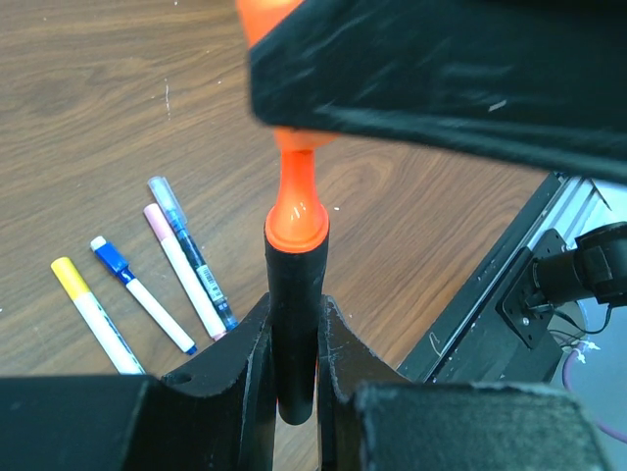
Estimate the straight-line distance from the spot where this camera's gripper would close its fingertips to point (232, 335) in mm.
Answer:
52

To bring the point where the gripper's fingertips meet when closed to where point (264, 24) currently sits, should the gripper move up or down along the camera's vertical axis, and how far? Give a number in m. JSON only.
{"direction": "up", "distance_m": 0.063}

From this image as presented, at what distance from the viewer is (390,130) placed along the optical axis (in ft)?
0.217

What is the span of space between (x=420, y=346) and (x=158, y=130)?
1.086 feet

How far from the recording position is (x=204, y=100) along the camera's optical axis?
370 mm

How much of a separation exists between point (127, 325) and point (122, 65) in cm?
23.2

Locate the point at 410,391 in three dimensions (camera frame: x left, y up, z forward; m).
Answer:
(-0.008, -0.013, 0.032)

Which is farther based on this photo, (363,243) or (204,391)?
(363,243)

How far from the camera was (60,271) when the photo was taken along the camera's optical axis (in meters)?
0.263

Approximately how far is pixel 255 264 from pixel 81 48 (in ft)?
0.792

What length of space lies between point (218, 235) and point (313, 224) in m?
0.259

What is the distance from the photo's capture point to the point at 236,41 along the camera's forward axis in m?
0.413

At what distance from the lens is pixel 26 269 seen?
0.856ft

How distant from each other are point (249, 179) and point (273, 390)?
0.279m

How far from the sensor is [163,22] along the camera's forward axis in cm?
37.7

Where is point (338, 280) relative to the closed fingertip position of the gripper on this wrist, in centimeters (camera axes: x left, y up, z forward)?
(-2.7, -1.6, 22.8)

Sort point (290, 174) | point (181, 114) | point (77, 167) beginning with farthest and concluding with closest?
point (181, 114), point (77, 167), point (290, 174)

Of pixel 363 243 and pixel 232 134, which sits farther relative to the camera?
pixel 363 243

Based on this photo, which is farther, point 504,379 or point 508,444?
point 504,379

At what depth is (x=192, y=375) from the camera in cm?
7.3

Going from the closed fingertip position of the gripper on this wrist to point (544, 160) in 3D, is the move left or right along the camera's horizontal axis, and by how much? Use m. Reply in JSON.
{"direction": "right", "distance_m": 0.043}

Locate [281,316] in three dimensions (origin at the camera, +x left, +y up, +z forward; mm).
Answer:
(10, -21, 103)

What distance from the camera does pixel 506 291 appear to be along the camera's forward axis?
1.566 feet

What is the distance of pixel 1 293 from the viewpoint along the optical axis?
0.250 m

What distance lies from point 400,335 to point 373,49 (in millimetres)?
361

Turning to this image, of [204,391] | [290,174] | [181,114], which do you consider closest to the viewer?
[204,391]

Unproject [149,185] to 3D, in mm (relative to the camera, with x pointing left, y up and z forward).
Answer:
(141, 44, 315)
